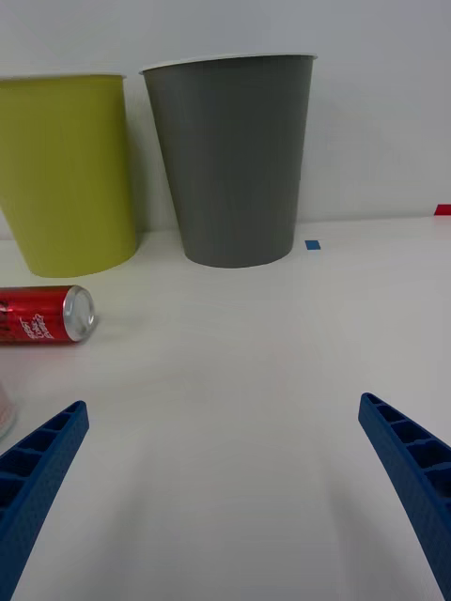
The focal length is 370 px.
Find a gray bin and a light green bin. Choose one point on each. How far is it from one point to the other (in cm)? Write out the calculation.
Gray bin: at (234, 161), depth ≈ 40.4 cm
Light green bin: at (66, 168), depth ≈ 41.8 cm
Offset in the image plane ≈ 19.2 cm
Depth offset = 41.8 − 40.4 = 1.4 cm
Total distance = √(offset in the image plane² + depth offset²) = √(19.2² + 1.4²) = 19.3 cm
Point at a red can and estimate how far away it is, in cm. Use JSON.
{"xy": [46, 315], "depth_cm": 32.4}
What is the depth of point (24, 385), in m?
0.302
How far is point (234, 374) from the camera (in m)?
0.297
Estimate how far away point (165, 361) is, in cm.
31.9
